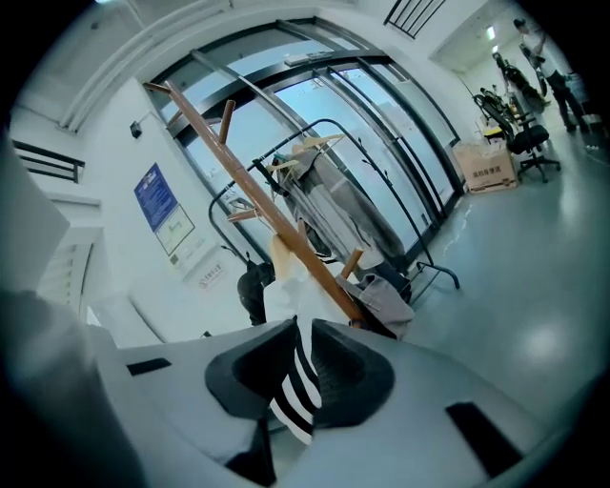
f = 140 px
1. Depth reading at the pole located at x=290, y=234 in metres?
0.266 meters
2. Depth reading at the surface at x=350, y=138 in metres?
0.797 meters
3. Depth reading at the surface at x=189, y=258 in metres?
0.771 meters
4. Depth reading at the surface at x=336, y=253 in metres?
0.962 meters
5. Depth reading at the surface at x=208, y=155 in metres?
1.072 meters
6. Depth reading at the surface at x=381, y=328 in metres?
0.253 meters
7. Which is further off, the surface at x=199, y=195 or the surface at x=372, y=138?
The surface at x=372, y=138
